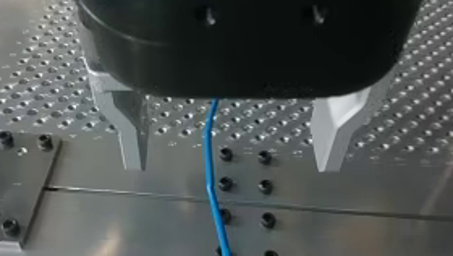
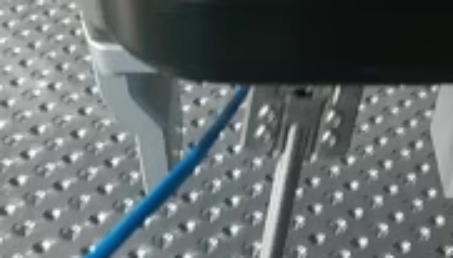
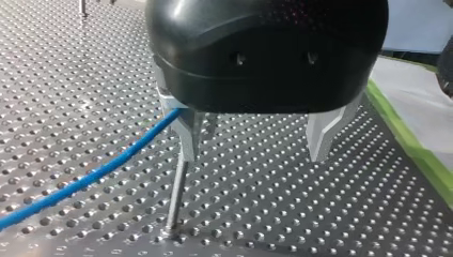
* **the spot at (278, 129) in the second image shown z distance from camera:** 8.6 inches.
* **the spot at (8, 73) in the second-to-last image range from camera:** 16.8 inches.
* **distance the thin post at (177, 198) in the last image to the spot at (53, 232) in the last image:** 4.0 inches.
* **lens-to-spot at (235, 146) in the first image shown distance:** 15.5 inches.
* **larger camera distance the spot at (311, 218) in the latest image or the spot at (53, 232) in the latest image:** The spot at (311, 218) in the latest image.
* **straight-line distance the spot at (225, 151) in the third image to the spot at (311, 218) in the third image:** 4.8 inches.
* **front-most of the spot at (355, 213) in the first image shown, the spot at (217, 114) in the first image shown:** The spot at (355, 213) in the first image shown.
